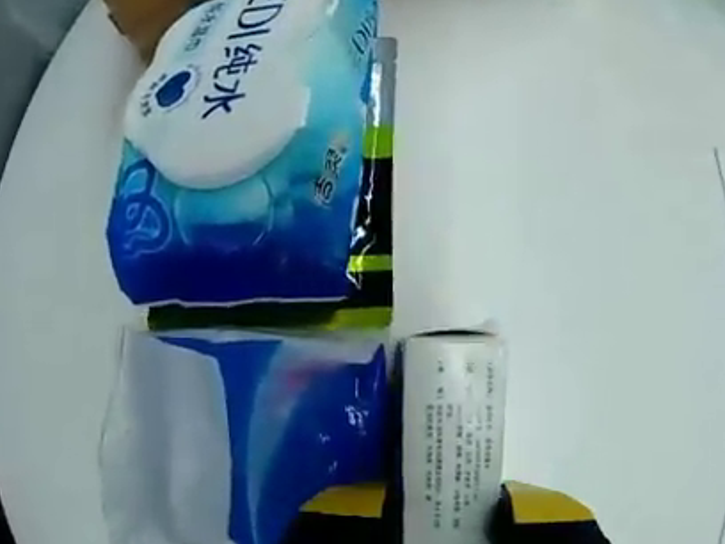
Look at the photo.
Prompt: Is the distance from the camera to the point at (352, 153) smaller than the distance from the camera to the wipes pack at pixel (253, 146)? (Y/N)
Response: N

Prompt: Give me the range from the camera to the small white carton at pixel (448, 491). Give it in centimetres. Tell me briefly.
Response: Depth: 7.9 centimetres.

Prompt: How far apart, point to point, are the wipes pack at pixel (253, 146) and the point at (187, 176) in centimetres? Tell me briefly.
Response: Roughly 2.3 centimetres.

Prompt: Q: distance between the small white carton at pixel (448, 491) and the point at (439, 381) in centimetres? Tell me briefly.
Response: They're about 2.8 centimetres apart.

